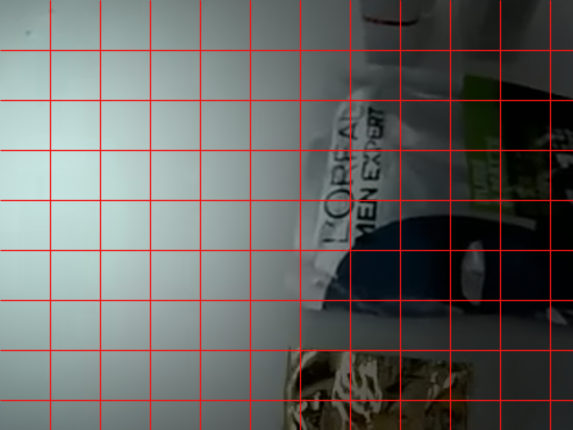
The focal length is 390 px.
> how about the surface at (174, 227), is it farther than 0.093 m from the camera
yes
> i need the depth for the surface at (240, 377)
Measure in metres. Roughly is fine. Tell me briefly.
Looks like 0.13 m.
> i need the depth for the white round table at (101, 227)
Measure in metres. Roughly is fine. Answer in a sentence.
It's roughly 0.17 m from the lens.
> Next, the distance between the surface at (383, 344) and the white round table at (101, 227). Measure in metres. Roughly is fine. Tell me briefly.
Around 0.14 m.
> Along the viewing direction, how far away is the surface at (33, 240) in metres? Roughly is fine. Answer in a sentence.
The surface at (33, 240) sits about 0.18 m away.
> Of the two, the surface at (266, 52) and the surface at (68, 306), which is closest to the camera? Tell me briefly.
The surface at (68, 306), it seems.
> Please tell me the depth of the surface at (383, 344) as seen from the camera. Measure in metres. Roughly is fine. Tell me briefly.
About 0.12 m.
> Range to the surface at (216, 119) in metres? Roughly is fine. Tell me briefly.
Somewhere near 0.18 m.
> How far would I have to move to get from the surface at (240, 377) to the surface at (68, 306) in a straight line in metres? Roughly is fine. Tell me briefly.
~0.09 m
